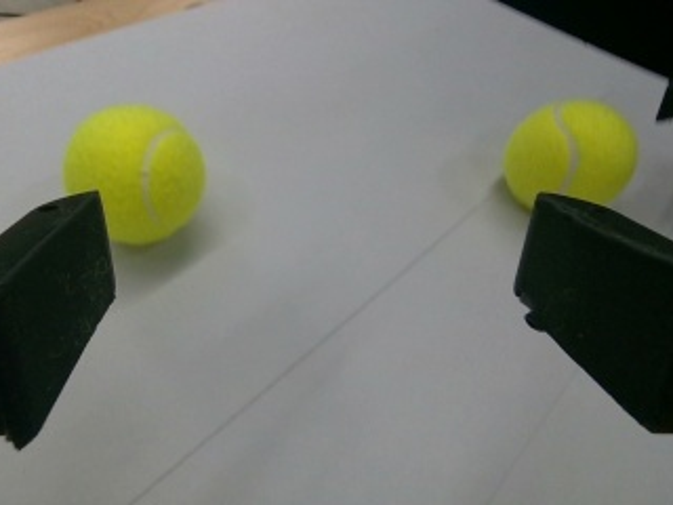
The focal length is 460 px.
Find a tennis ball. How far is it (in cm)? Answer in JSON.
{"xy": [133, 158], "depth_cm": 19.3}
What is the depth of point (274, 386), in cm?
19.7
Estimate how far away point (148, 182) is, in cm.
19.6
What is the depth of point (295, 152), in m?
0.295
